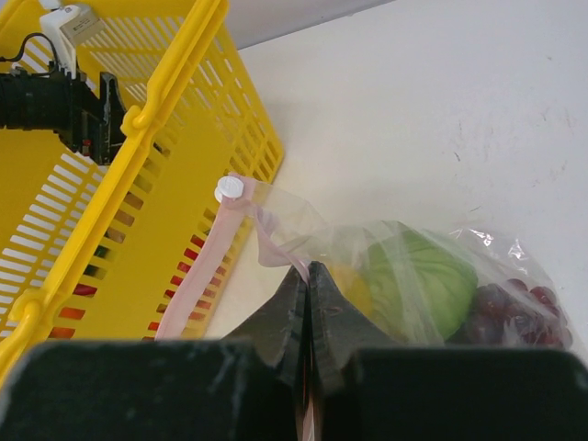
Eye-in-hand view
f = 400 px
[INFO] viewer distance to the spot at column 220, row 46: 14.7 inches
[INFO] the spot at column 531, row 117 distance to camera: 17.2 inches
[INFO] estimated depth of the spot at column 103, row 28: 17.7 inches
[INFO] the spot at column 357, row 175 depth beyond the spot at column 207, row 123: 4.7 inches
[INFO] the spot at column 246, row 158 distance from viewpoint: 17.9 inches
[INFO] depth to the spot at column 514, row 175: 16.5 inches
